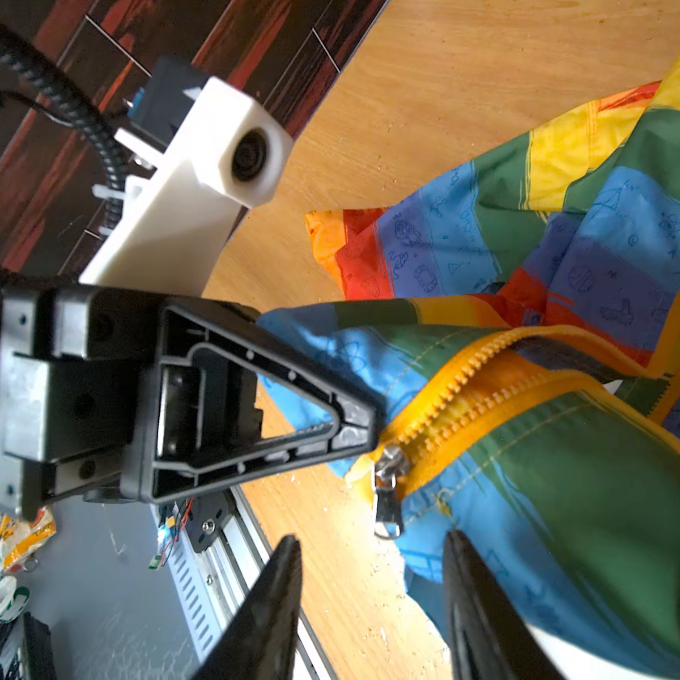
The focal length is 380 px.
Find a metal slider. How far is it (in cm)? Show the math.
Position in the image: (390, 463)
Edges: (385, 539), (393, 446)
Size in the image = √((393 − 385)² + (539 − 446)²) = 93 px
Physical size ≈ 2.9 cm
Depth = focal length × physical size / size in the image = 380 × 2.9 / 93 = 11.8 cm
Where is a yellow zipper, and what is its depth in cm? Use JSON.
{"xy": [459, 389], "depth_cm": 12.2}
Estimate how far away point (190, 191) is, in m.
0.137
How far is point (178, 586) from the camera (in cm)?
44.4
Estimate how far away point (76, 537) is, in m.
0.580
